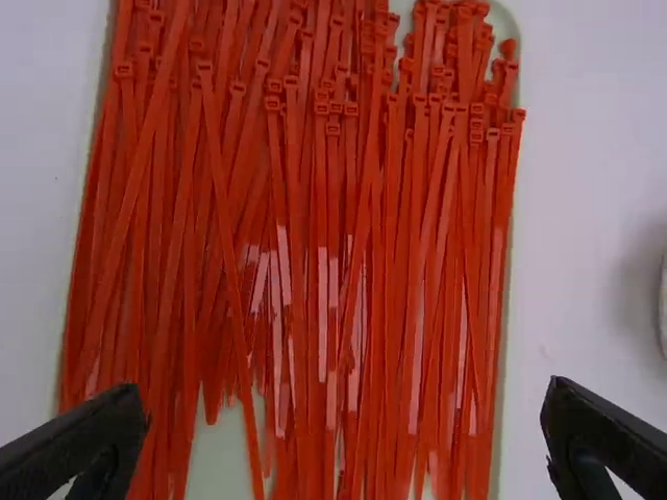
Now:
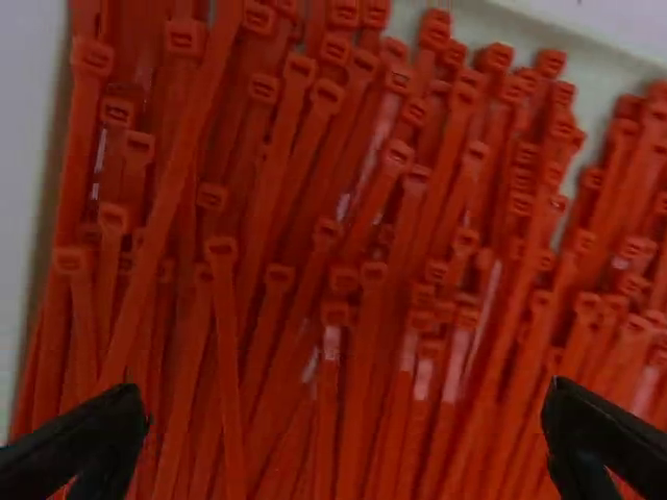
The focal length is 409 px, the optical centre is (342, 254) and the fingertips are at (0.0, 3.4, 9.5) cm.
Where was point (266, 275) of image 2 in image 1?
[231, 87]
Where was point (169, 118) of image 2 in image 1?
[171, 1]
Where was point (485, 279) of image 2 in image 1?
[357, 92]
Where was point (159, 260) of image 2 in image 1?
[171, 73]
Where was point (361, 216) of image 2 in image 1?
[279, 53]
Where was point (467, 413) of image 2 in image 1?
[361, 185]
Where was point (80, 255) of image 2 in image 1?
[129, 64]
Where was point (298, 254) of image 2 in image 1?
[248, 77]
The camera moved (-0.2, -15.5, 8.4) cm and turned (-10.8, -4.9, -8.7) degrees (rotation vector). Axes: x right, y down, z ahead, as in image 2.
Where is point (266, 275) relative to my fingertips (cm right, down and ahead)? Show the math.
Match in image 1: (231, 87)
Lens distortion: small
With the camera's turn undone = (231, 87) rotated by (10.8, 4.9, 8.7) degrees = (293, -22)
Parallax in y = -22 − 275 = -297 px
Pixels from centre = -22 − 254 = -276 px
Depth = (focal length × move down − pixels from centre × move ahead) ÷ parallax = (409 × (-15.5) − (-276) × 8.4) ÷ (-297) = (-6339.5 − (-2318.4)) ÷ (-297) = -4021.1 ÷ (-297) = 13.5 cm
Right of the camera = (x − centre x) × depth ÷ focal length = (266 − 342) × 13.5 ÷ 409 = -2.5 cm
Down from the camera = (y − centre y) × depth ÷ focal length = (275 − 254) × 13.5 ÷ 409 = 0.7 cm
From the fingertips = (right, down, depth) − fingertips = (-2.5, 0.7, 13.5) − (0.0, 3.4, 9.5) = (-2.5, -2.7, 4.0) cm
Between the fingers? no
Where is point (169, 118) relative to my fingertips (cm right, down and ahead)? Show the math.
Match in image 1: (171, 1)
Lens distortion: small
With the camera's turn undone = (171, 1) rotated by (10.8, 4.9, 8.7) degrees = (238, -136)
Parallax in y = -136 − 118 = -254 px
Pixels from centre = -136 − 254 = -390 px
Depth = (focal length × move down − pixels from centre × move ahead) ÷ parallax = (409 × (-15.5) − (-390) × 8.4) ÷ (-254) = (-6339.5 − (-3276)) ÷ (-254) = -3063.5 ÷ (-254) = 12.1 cm
Right of the camera = (x − centre x) × depth ÷ focal length = (169 − 342) × 12.1 ÷ 409 = -5.1 cm
Down from the camera = (y − centre y) × depth ÷ focal length = (118 − 254) × 12.1 ÷ 409 = -4.0 cm
From the fingertips = (right, down, depth) − fingertips = (-5.1, -4.0, 12.1) − (0.0, 3.4, 9.5) = (-5.1, -7.4, 2.6) cm
Between the fingers? no
